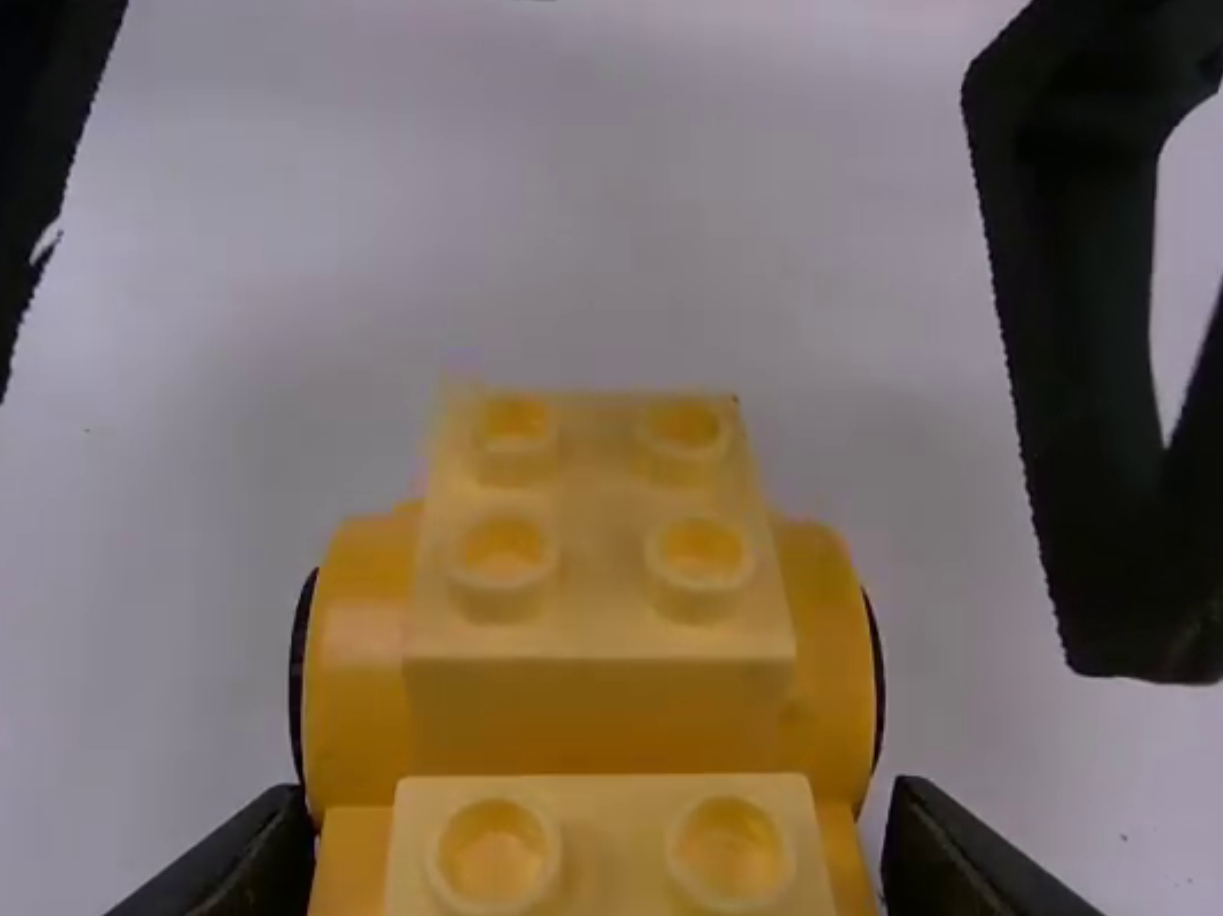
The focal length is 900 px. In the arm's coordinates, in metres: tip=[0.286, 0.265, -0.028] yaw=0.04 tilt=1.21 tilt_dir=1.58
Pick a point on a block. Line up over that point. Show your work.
Block: pixel (565, 907)
Going straight down, the gripper lands at: (603, 834)
Error right in the image ~ -0.005 m
Error up in the image ~ -0.017 m
Image right, in the arm's axes = (cos(yaw), sin(yaw)) = (cos(0.04), sin(0.04)) = (0.999, 0.040)
Image up, in the arm's axes = (-sin(yaw), cos(yaw)) = (-0.040, 0.999)
Move = error right * image right + error up * image up = -0.005 * (0.999, 0.040) + (-0.017) * (-0.040, 0.999) = (-0.004, -0.017) m
New position = tip + move = (0.286, 0.265) + (-0.004, -0.017) = (0.282, 0.248) m
Length of the move = sqrt((-0.004)**2 + (-0.017)**2) = 0.017 m
Already lined up (within 0.02 m)? 0.017 < 0.02, so yes
